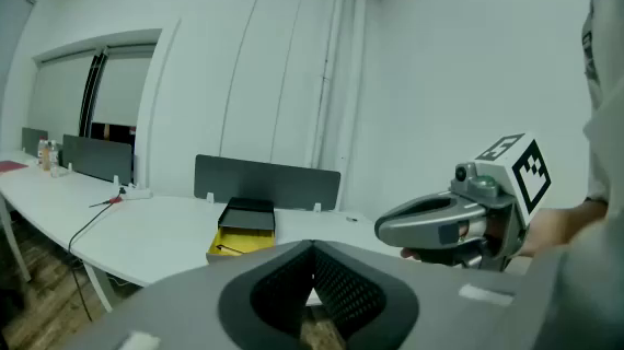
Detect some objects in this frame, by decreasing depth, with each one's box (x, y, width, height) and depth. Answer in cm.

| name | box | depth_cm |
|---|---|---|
| gray desk divider | [194, 154, 146, 56] | 90.0 |
| yellow and black box | [207, 198, 69, 64] | 53.6 |

